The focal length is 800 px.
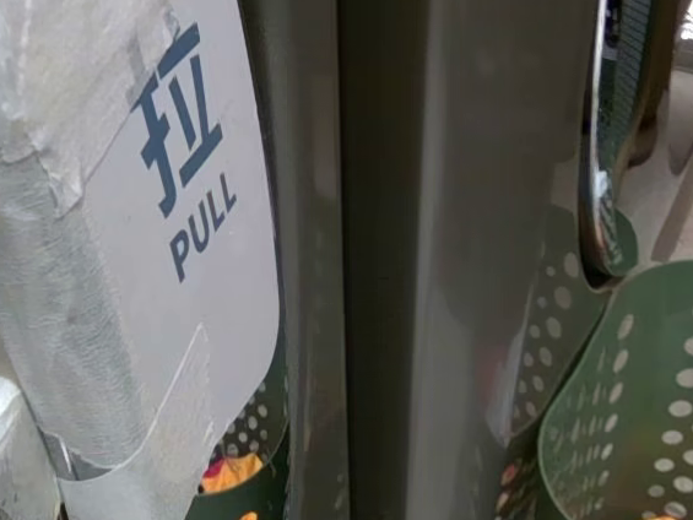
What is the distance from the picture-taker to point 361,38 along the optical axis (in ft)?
0.700

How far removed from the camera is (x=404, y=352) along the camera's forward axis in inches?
10.76

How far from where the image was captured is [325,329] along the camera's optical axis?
0.260 metres

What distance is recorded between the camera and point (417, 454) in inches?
11.99

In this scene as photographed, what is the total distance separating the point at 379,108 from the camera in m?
0.225

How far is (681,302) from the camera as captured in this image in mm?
518

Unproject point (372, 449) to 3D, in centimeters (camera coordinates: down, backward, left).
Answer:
(7.1, -29.5, -0.9)

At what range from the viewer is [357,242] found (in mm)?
248

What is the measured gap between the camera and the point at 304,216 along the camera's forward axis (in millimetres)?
233

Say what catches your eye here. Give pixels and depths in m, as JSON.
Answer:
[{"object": "basket", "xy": [650, 411], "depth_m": 0.561}]

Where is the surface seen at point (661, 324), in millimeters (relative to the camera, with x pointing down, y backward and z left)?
(43, -529, -211)
